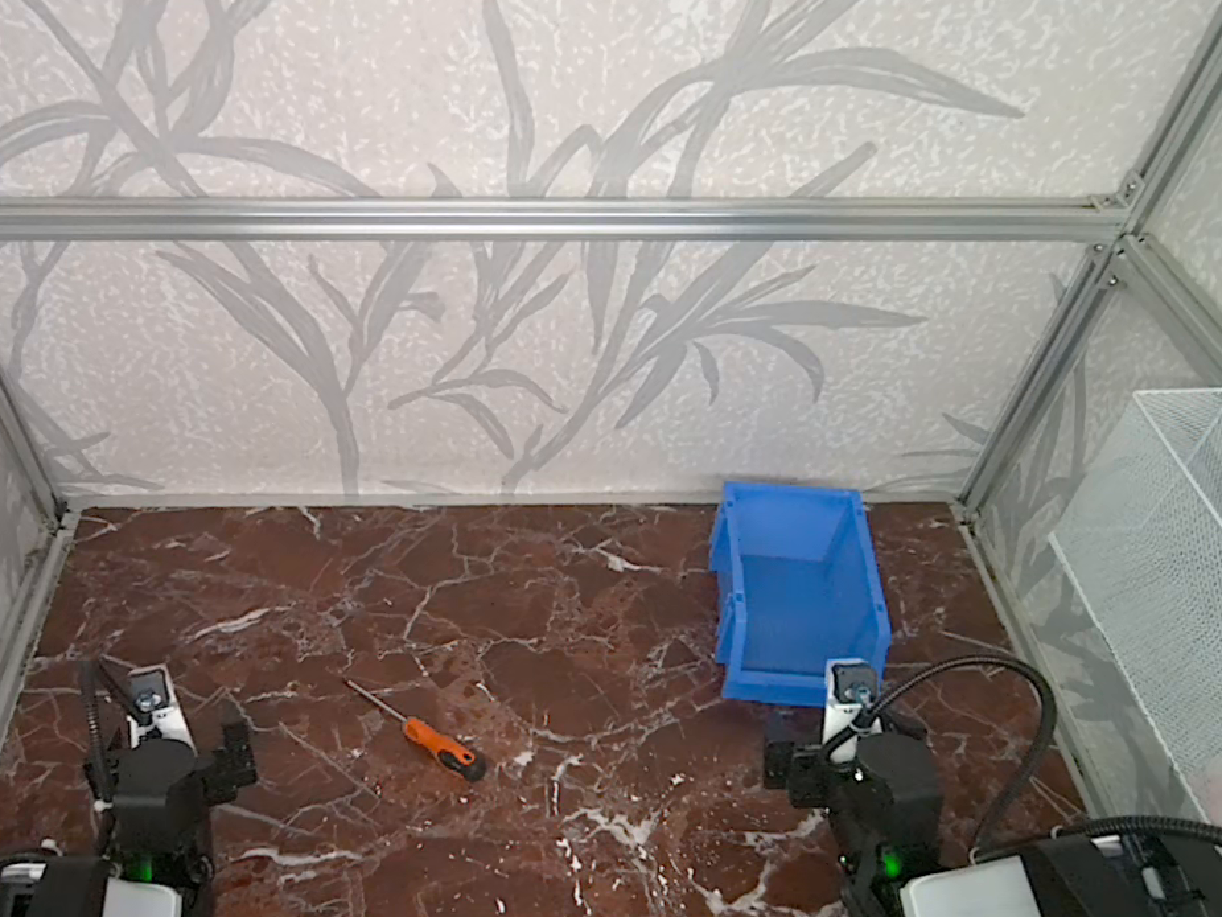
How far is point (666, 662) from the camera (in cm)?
108.5
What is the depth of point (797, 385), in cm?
116.1
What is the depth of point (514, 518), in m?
1.230
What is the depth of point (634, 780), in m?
0.991
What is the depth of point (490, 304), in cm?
106.8
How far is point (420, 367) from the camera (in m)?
1.131
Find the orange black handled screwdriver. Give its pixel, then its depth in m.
(447, 751), 0.979 m
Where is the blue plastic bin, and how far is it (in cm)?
(795, 583), 114.8 cm
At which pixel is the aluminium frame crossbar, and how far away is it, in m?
(1091, 221), 0.960 m
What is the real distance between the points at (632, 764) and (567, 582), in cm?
25.0
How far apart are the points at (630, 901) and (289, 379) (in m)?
0.686
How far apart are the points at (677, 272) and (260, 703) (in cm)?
64.3
